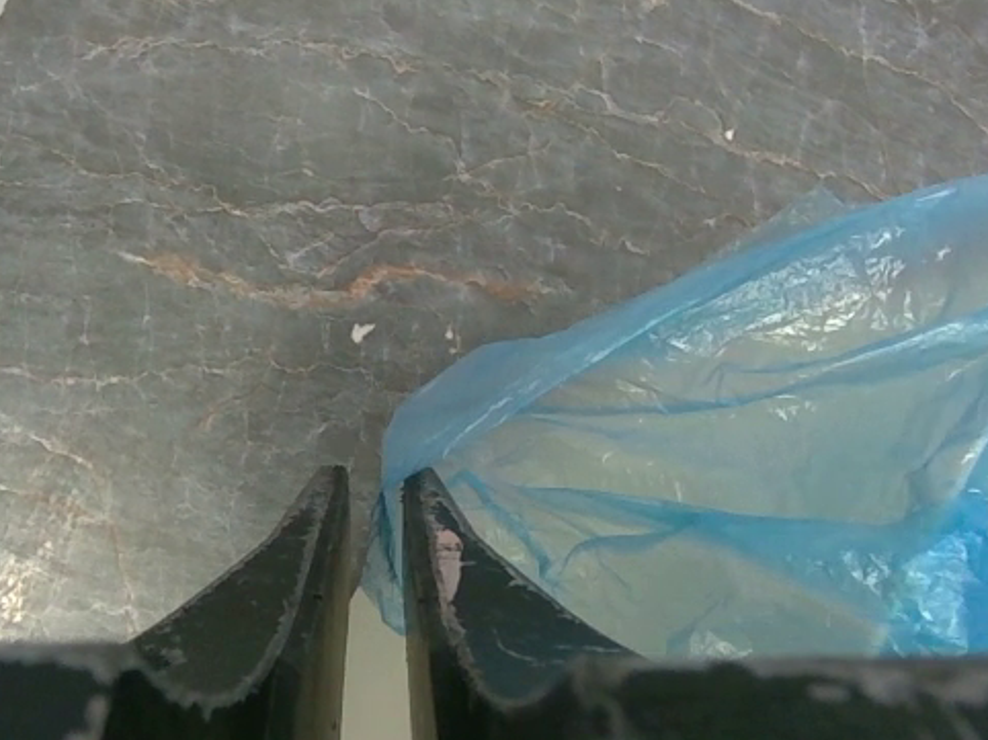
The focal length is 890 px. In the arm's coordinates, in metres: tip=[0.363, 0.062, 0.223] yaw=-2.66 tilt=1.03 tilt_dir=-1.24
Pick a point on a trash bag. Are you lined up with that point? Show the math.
Trash bag: pixel (874, 445)
Spot straight below the gripper: (251, 490)
Gap right in the picture: about 0.064 m
Gap up in the picture: about 0.005 m
Picture right, in the arm's axes = (cos(yaw), sin(yaw)) = (cos(-2.66), sin(-2.66)) = (-0.886, -0.463)
Picture up, in the arm's axes = (-sin(yaw), cos(yaw)) = (0.463, -0.886)
Move = gap right * picture right + gap up * picture up = 0.064 * (-0.886, -0.463) + 0.005 * (0.463, -0.886) = (-0.054, -0.034) m
Goal = tip + move = (0.363, 0.062) + (-0.054, -0.034) = (0.309, 0.028) m
Length of the move = sqrt((-0.054)^2 + (-0.034)^2) = 0.064 m
Lined up (within 0.02 m)? 0.064 >= 0.02, so no
